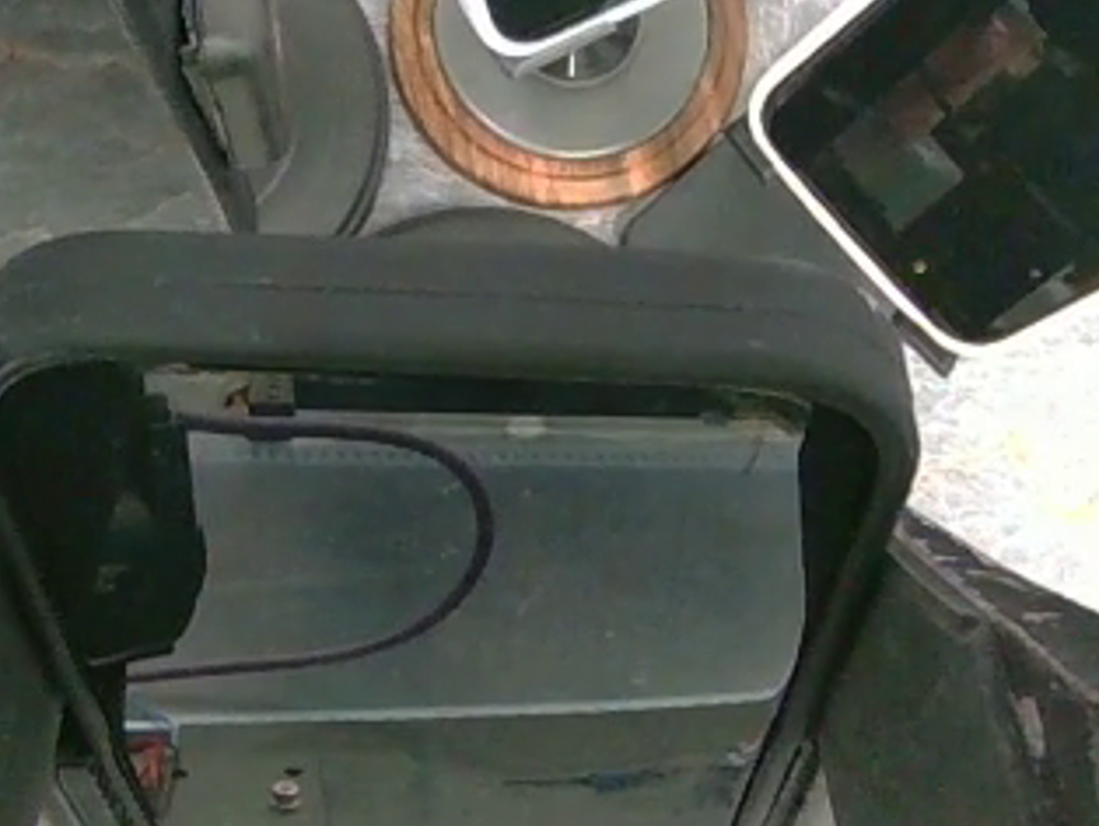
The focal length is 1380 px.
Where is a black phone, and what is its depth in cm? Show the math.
Location: (439, 565)
Opposite edges: (23, 602), (849, 625)
Apparent size = sqrt((849 - 23)**2 + (625 - 602)**2) = 826 px
Physical size ~ 7.3 cm
Depth = focal length * physical size / apparent size = 1380 * 7.3 / 826 = 12.2 cm
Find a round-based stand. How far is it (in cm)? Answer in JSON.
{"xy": [600, 127], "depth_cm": 35.1}
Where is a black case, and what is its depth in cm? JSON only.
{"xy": [141, 302], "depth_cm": 9.6}
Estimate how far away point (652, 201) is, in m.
0.354
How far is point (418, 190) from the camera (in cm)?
35.7
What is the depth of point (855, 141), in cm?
27.4
